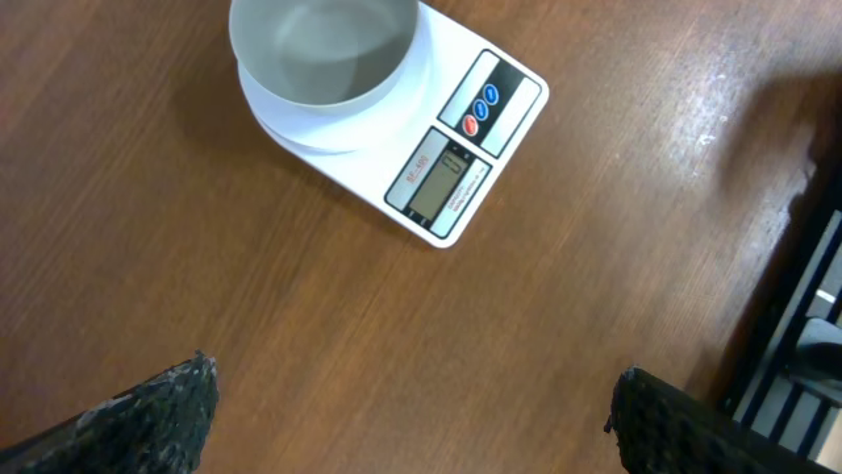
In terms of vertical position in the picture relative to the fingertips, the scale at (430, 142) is further up.
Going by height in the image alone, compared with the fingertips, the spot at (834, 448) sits lower.
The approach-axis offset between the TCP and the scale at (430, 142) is 247 mm.
